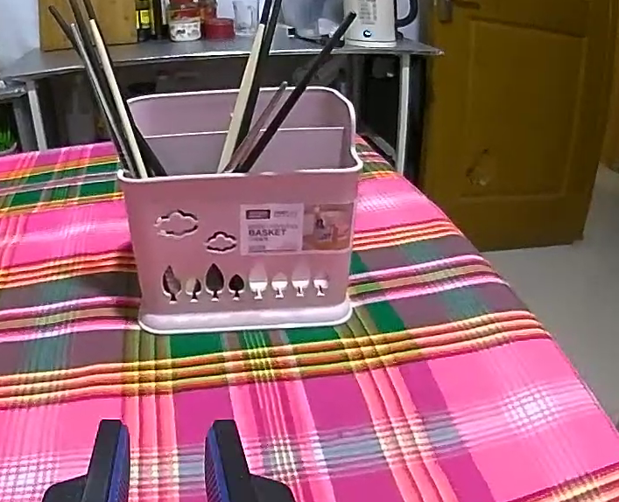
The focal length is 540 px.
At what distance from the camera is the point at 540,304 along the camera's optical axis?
1.695m

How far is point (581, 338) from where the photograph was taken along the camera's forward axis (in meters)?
1.558

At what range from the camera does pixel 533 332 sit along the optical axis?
0.370m

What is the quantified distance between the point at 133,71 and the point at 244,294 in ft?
4.718

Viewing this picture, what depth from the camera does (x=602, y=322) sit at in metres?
1.640

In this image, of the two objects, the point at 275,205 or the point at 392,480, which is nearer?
the point at 392,480

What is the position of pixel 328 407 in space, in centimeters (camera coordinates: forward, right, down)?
(30.3, 1.3, 8.9)

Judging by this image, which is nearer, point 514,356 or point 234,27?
point 514,356

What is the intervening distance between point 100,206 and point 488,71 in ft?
4.786

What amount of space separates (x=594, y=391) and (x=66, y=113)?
5.794 ft

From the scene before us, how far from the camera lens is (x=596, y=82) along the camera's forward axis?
175.6 centimetres

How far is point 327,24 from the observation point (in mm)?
1531

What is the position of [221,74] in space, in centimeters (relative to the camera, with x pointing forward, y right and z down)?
(167.1, -26.2, -57.4)

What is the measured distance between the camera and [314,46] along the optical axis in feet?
4.592

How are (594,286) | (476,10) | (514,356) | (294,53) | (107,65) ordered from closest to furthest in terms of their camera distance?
1. (107,65)
2. (514,356)
3. (294,53)
4. (476,10)
5. (594,286)

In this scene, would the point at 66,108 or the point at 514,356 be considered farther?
the point at 66,108

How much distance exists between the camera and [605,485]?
0.841 ft

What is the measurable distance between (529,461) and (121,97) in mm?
322

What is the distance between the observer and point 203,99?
377mm

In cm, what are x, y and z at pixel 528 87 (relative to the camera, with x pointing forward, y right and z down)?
(167.7, 77.1, -55.4)

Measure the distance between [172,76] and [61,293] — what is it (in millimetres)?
1387

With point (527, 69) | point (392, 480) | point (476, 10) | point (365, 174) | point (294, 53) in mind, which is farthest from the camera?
point (527, 69)

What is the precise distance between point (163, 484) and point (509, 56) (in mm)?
1726
